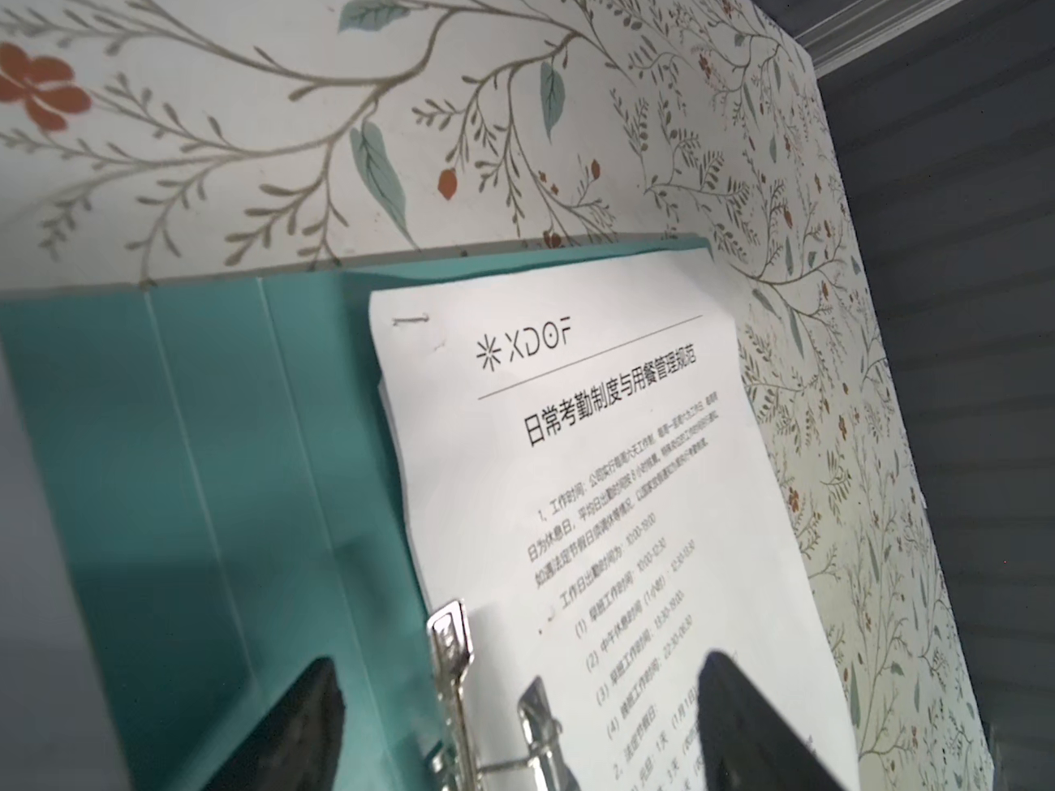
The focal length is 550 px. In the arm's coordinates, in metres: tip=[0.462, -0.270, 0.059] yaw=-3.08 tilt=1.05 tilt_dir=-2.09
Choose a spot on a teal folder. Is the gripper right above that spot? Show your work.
Teal folder: at (200, 405)
Where the gripper would land: (390, 668)
Offset right in the image: about -0.046 m
Offset up in the image: about 0.046 m
Image right, in the arm's axes = (cos(yaw), sin(yaw)) = (cos(-3.08), sin(-3.08)) = (-0.998, -0.062)
Image up, in the arm's axes = (-sin(yaw), cos(yaw)) = (0.062, -0.998)
Move = offset right * image right + offset up * image up = -0.046 * (-0.998, -0.062) + 0.046 * (0.062, -0.998) = (0.049, -0.043) m
Target = tip + move = (0.462, -0.270) + (0.049, -0.043) = (0.511, -0.313) m
Length of the move = sqrt(0.049^2 + (-0.043)^2) = 0.065 m
Lined up (within 0.02 m)? 0.065 >= 0.02, so no
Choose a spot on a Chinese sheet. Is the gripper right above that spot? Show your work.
Chinese sheet: at (595, 506)
Where the gripper would land: (390, 668)
Offset right in the image: about 0.073 m
Offset up in the image: about 0.039 m
Image right, in the arm's axes = (cos(yaw), sin(yaw)) = (cos(-3.08), sin(-3.08)) = (-0.998, -0.062)
Image up, in the arm's axes = (-sin(yaw), cos(yaw)) = (0.062, -0.998)
Move = offset right * image right + offset up * image up = 0.073 * (-0.998, -0.062) + 0.039 * (0.062, -0.998) = (-0.070, -0.043) m
Target = tip + move = (0.462, -0.270) + (-0.070, -0.043) = (0.392, -0.313) m
Length of the move = sqrt((-0.070)^2 + (-0.043)^2) = 0.082 m
Lined up (within 0.02 m)? 0.082 >= 0.02, so no
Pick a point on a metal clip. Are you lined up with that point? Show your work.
Metal clip: at (460, 773)
Where the gripper would land: (390, 668)
Offset right in the image: about 0.020 m
Offset up in the image: about -0.022 m
Image right, in the arm's axes = (cos(yaw), sin(yaw)) = (cos(-3.08), sin(-3.08)) = (-0.998, -0.062)
Image up, in the arm's axes = (-sin(yaw), cos(yaw)) = (0.062, -0.998)
Move = offset right * image right + offset up * image up = 0.020 * (-0.998, -0.062) + (-0.022) * (0.062, -0.998) = (-0.021, 0.021) m
Target = tip + move = (0.462, -0.270) + (-0.021, 0.021) = (0.441, -0.249) m
Length of the move = sqrt((-0.021)^2 + 0.021^2) = 0.030 m
Lined up (within 0.02 m)? 0.030 >= 0.02, so no
